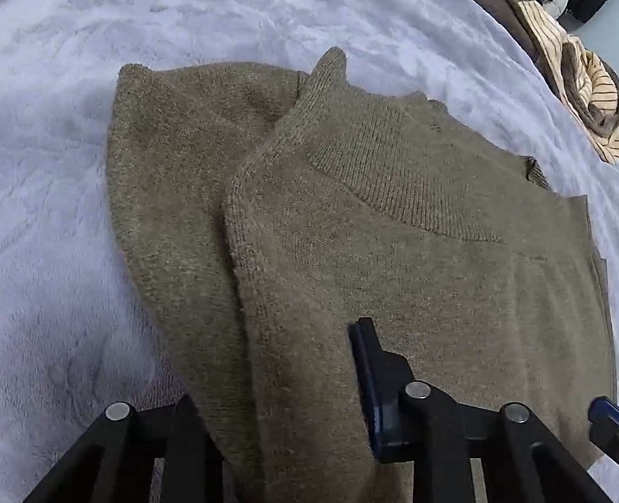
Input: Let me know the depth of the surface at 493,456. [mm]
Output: 62 millimeters
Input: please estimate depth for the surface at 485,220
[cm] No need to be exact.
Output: 18 centimeters
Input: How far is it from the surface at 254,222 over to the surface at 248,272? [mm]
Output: 22 millimeters
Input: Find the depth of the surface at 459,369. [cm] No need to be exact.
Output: 14 centimeters
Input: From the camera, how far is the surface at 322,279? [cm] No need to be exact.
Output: 13 centimeters
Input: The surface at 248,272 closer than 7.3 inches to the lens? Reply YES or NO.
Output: YES
